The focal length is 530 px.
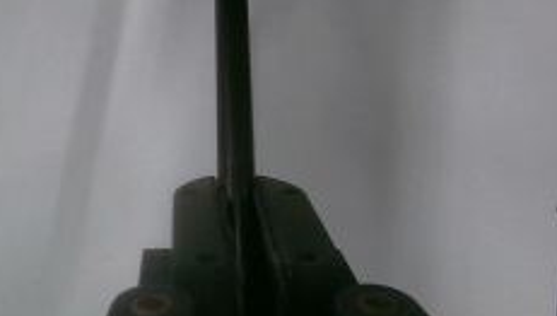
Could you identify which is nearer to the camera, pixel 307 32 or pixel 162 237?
pixel 162 237

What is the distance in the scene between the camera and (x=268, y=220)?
0.092m

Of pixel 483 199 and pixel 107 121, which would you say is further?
pixel 483 199

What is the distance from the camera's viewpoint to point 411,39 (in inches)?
7.47

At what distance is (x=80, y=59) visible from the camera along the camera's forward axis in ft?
0.506

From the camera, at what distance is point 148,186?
151 millimetres

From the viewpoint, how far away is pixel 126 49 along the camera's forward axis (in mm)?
159

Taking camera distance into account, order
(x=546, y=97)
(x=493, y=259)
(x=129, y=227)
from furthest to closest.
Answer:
(x=546, y=97)
(x=493, y=259)
(x=129, y=227)

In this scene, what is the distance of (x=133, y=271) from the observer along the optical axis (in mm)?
143

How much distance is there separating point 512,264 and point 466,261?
0.051ft

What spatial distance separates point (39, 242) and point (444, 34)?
15.0 cm

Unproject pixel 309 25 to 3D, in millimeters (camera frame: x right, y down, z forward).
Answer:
(9, -44, 180)

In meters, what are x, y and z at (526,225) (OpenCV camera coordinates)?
(0.079, 0.022, 0.184)

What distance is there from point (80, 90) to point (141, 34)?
26 millimetres

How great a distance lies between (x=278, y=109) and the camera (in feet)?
0.555

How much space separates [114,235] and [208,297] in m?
0.077

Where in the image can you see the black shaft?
(232, 54)

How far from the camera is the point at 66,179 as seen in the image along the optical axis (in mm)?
144
